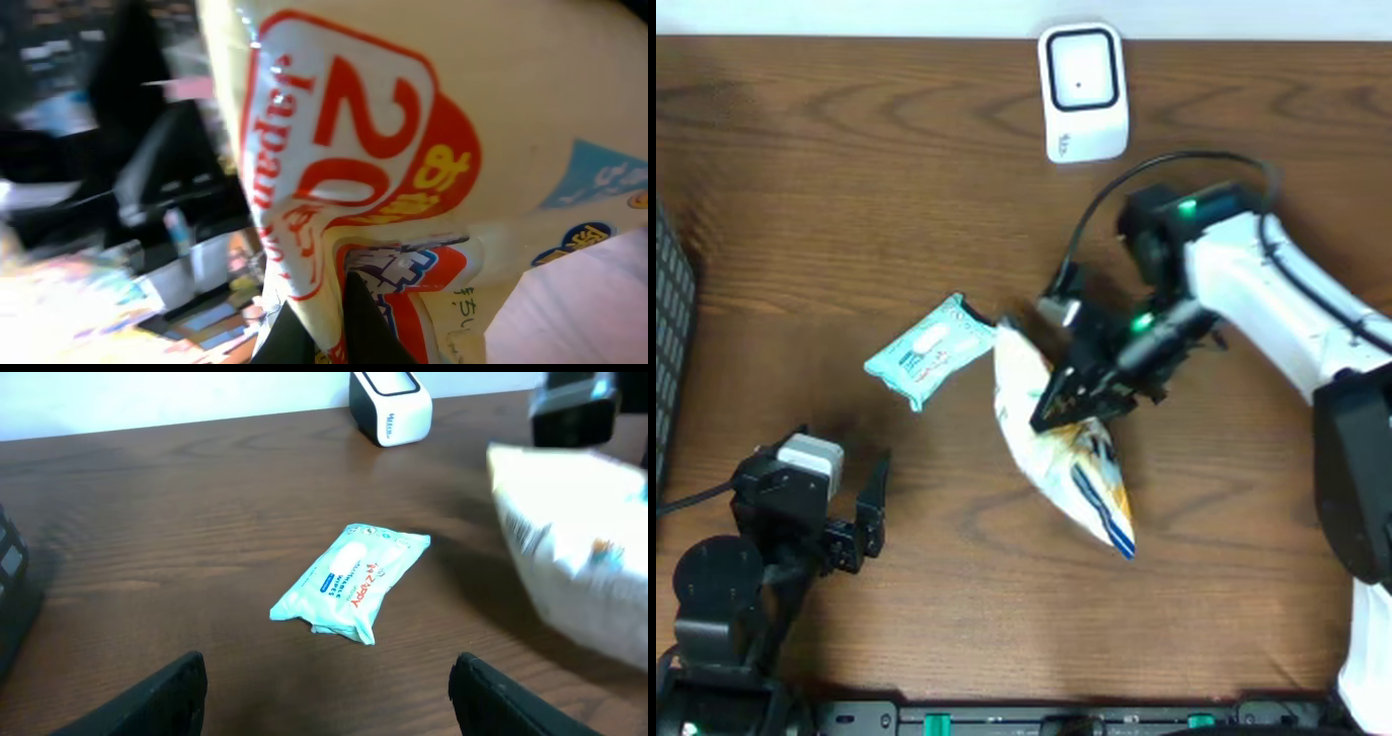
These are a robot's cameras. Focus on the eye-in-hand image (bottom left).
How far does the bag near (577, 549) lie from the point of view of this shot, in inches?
The bag near (577, 549) sits about 6.6 in away.

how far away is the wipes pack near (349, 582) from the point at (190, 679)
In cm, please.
It comes to 16.9 cm.

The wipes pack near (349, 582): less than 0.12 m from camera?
nope

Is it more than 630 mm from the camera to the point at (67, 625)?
nope

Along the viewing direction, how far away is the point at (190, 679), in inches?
I'd estimate 3.5 in.

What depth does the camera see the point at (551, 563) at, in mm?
178 mm from the camera.

